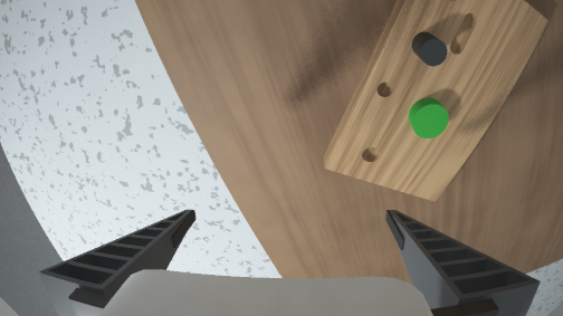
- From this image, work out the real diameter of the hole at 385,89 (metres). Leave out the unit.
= 0.01
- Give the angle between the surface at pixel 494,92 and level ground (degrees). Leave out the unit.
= 0
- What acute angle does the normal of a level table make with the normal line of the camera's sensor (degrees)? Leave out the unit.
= 35
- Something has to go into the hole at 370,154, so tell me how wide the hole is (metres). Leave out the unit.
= 0.01
